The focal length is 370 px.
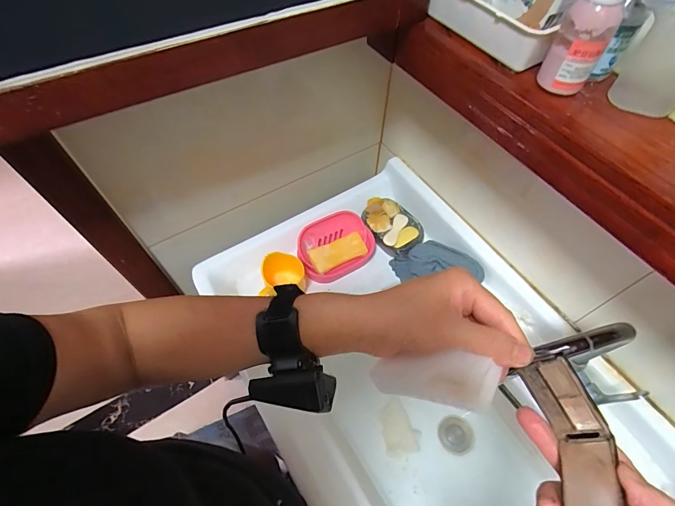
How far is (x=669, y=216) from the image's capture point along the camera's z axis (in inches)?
11.76

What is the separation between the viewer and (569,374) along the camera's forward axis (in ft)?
0.812

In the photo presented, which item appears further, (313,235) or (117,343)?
(313,235)

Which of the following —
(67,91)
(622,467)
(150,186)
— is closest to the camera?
(622,467)

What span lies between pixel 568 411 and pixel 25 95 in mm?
475

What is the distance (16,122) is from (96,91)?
68 millimetres

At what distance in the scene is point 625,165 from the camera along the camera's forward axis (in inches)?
12.44

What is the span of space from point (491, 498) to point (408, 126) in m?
0.715

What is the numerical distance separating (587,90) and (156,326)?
0.464 m

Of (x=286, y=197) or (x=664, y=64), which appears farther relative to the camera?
(x=286, y=197)

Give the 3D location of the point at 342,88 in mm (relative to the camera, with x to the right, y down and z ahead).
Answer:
(10, -314, 701)

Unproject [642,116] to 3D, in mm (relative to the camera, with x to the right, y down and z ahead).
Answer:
(293, -131, 353)

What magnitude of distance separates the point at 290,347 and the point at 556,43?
376 millimetres

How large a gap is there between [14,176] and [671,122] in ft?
8.739

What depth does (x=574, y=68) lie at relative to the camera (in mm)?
345

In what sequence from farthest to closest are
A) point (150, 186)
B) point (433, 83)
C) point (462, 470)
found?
1. point (462, 470)
2. point (150, 186)
3. point (433, 83)

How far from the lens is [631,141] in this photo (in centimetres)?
33.0

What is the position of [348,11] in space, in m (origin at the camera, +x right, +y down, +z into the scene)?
(0.011, -0.255, 0.389)

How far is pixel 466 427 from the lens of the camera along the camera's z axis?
27.69 inches

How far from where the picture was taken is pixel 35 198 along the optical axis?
2.105 meters

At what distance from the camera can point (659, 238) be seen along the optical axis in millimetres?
316

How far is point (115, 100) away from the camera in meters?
0.336

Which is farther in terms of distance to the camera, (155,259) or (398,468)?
(155,259)
